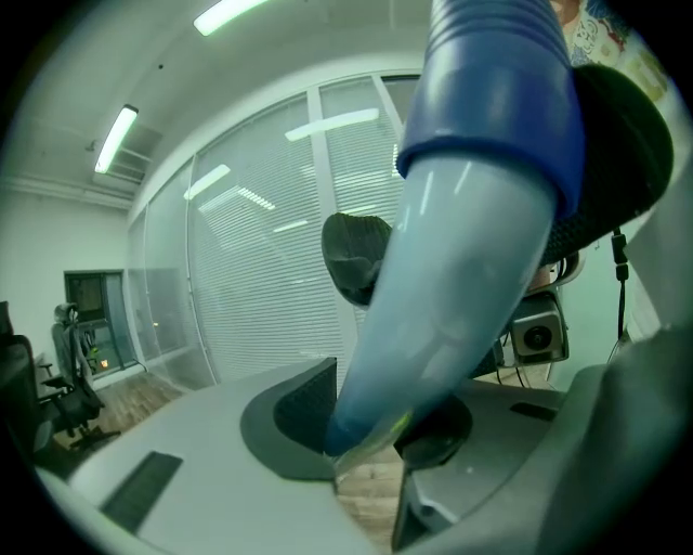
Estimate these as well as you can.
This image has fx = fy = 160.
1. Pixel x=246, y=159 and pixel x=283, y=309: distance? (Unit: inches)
around 41.9 inches
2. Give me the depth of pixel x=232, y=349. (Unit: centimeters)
around 95.9 centimeters
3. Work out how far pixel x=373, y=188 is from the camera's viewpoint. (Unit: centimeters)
around 75.9 centimeters
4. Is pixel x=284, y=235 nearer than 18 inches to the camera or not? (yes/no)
no
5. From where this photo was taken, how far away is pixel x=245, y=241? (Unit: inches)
around 35.2 inches
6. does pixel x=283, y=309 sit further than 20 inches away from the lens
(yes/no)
yes
